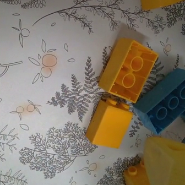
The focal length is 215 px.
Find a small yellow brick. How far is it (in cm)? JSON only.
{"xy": [108, 123], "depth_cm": 19.5}
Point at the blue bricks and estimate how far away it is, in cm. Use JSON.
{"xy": [167, 100], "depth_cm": 20.5}
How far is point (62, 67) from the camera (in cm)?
18.4
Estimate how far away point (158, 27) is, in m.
0.21
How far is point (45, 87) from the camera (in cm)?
18.3
